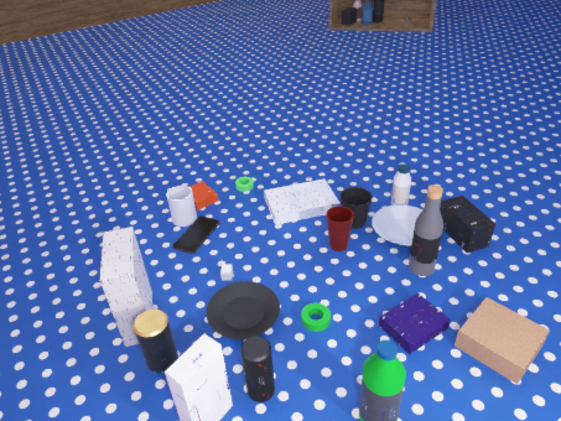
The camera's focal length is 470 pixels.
camera to the can located at (x=258, y=368) distance pls
a) 0.102 metres
b) 0.409 metres
c) 0.819 metres
d) 0.204 metres
c

How much more distant from the viewpoint is the box located at (x=203, y=195) than pixel (x=156, y=312)?
a) 0.276 metres
b) 0.795 metres
c) 0.468 metres
c

How much distance separates the camera from the bottle located at (x=427, y=234)?
a) 0.619 metres
b) 1.774 metres
c) 3.005 metres
d) 1.048 metres
d

i need the depth for pixel (x=261, y=391)
a) 0.142 metres
b) 0.259 metres
c) 0.473 metres
d) 0.864 metres
d

